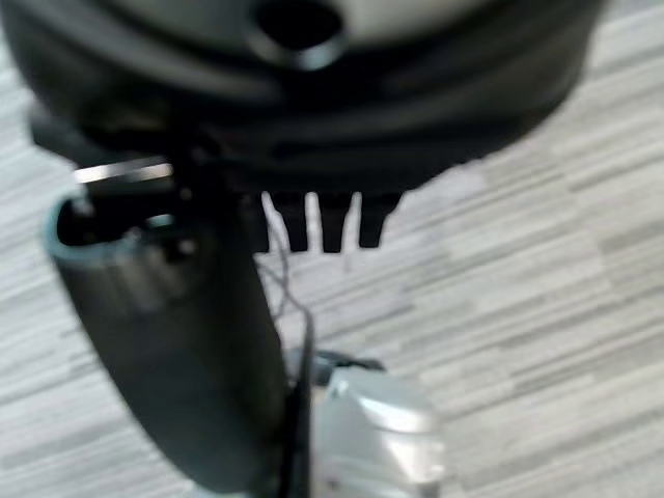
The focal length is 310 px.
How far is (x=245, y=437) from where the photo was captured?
0.267 feet

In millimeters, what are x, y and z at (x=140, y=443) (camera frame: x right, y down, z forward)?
(-382, 373, 620)

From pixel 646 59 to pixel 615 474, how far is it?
826mm

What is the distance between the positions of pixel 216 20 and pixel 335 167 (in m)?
0.031

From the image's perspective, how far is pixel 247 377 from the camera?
0.073 metres

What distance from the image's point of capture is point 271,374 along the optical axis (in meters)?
0.081

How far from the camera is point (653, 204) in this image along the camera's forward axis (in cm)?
60.0

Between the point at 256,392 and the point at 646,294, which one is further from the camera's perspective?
the point at 646,294

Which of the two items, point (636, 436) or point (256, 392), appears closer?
point (256, 392)

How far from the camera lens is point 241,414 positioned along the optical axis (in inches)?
3.01

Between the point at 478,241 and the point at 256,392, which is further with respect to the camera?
the point at 478,241

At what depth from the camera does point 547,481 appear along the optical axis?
593mm

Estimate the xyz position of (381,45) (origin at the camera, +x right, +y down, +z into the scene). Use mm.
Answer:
(7, -31, 46)

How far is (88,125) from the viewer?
54 millimetres

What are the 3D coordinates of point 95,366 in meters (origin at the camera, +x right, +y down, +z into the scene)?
(-0.486, 0.226, 0.641)

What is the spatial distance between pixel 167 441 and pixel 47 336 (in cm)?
81.9

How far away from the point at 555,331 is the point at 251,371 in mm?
707

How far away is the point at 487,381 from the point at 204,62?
701mm

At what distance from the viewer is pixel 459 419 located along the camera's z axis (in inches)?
23.93

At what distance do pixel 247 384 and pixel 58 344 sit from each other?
81.8cm

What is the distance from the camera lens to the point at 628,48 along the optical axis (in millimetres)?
619
